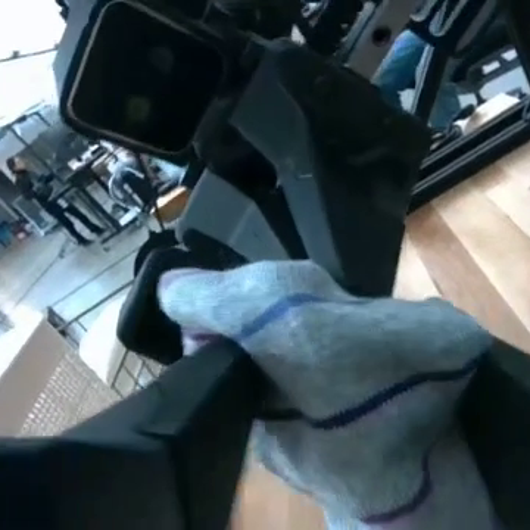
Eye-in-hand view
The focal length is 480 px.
Question: fingertips—the cloth at pixel column 368, row 359 distance in millimeters? Reply in plain English.
Answer: Roughly 28 mm.

